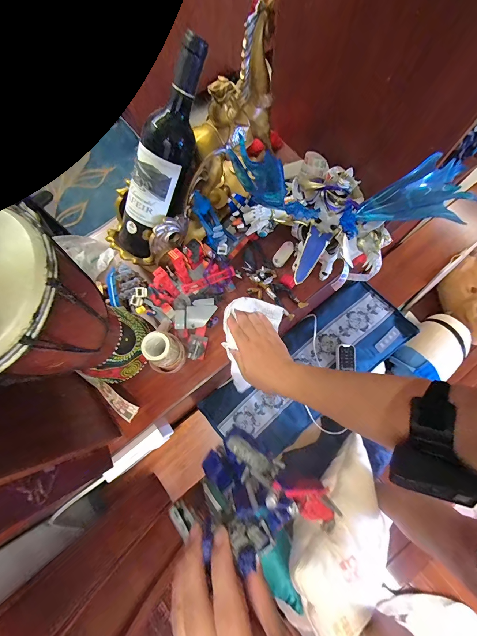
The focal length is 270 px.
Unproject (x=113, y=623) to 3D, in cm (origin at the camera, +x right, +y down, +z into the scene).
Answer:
(-21.6, 52.9, 46.8)

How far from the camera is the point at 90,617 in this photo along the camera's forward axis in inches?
17.35

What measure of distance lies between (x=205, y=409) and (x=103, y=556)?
35.1 centimetres

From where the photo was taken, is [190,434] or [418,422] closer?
[418,422]

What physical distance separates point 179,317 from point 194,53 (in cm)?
34.8

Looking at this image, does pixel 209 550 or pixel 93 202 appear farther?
pixel 93 202

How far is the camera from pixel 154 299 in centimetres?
45.5

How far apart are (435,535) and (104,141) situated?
2237 mm

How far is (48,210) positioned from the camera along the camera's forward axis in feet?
5.501

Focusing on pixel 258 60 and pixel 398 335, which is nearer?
pixel 258 60

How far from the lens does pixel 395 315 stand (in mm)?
788

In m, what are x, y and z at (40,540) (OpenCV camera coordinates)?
(-0.392, 0.441, 0.535)

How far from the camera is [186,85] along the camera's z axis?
0.338 m

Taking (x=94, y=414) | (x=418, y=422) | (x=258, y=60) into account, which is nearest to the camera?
(x=418, y=422)

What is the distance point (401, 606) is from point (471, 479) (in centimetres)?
92.4

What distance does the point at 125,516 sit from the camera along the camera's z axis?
609 millimetres

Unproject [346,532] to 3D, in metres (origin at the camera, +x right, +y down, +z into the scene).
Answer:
(0.251, 0.500, 0.629)

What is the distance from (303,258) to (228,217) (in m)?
0.207

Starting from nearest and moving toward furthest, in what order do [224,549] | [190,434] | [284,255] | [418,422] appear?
[224,549] → [418,422] → [284,255] → [190,434]

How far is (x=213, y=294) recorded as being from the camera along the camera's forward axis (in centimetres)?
49.5

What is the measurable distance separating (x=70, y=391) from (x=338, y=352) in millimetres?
623

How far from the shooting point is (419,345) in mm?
944

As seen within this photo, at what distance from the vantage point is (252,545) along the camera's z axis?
0.693 feet
